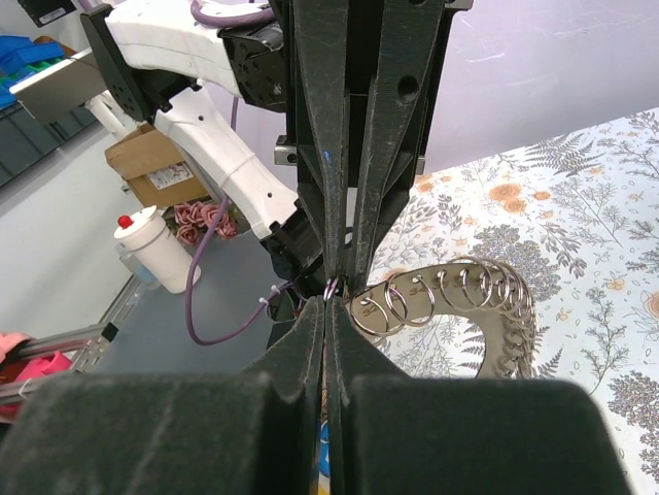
* **nearer the camera, point (69, 245) or point (205, 17):** point (205, 17)
* **point (191, 40) depth value (inches):** 13.3
* **point (43, 39) depth (inches):** 88.4
* **direct distance point (109, 161)–point (191, 40) (inches):** 31.0
* **distance from camera to point (95, 165) (inches):** 101.0
* **point (109, 161) observed depth (inches):** 39.2
